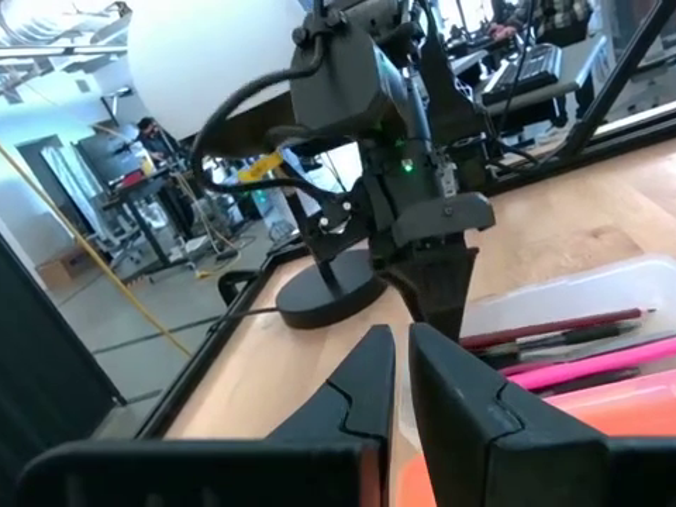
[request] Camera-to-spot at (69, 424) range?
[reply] 220.7 centimetres
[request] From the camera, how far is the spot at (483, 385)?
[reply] 7.2 centimetres
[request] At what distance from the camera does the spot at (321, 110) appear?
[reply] 27.3 centimetres
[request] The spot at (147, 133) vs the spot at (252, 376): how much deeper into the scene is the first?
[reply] 349.7 centimetres
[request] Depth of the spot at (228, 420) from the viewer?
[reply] 44.3 centimetres
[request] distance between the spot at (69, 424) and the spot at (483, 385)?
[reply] 263.0 centimetres
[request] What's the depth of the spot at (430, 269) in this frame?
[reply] 30.5 centimetres
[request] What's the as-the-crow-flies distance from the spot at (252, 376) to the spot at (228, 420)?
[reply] 6.5 centimetres
